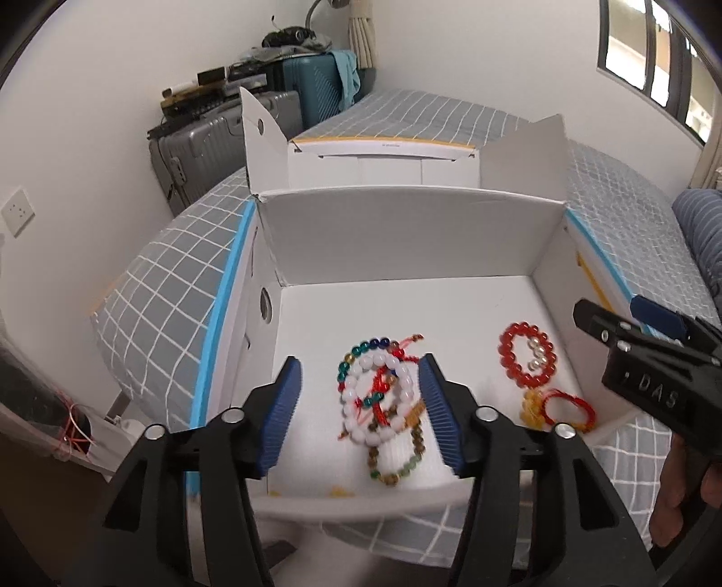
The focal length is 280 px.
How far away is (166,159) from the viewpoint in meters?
0.526

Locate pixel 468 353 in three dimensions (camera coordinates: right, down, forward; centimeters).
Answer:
(11.0, 5.7, 26.3)

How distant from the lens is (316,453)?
0.205m

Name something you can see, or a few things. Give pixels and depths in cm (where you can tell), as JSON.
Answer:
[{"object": "blue striped pillow", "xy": [700, 235]}, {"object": "red bead bracelet", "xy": [508, 357]}, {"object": "white bead bracelet", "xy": [361, 407]}, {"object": "white cardboard box", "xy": [406, 235], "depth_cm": 27.2}, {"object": "red cord bracelet", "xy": [555, 407]}]

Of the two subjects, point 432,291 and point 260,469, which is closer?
point 260,469

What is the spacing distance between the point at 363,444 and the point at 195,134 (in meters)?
0.680

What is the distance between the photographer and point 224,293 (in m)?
0.156

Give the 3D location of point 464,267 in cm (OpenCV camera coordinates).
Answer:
(12.4, -3.6, 31.3)

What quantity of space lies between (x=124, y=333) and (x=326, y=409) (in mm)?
292

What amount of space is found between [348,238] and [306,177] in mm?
227

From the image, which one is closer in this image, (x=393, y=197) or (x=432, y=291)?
(x=393, y=197)

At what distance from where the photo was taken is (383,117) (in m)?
0.827

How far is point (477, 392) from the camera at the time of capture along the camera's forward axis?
0.236 m

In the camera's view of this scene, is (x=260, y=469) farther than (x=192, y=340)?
No

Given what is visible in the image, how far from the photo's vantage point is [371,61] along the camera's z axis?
2.783 ft

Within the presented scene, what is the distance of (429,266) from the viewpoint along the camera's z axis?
30.8 cm

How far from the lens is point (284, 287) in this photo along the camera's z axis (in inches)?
12.28

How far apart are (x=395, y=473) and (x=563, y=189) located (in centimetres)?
34.6
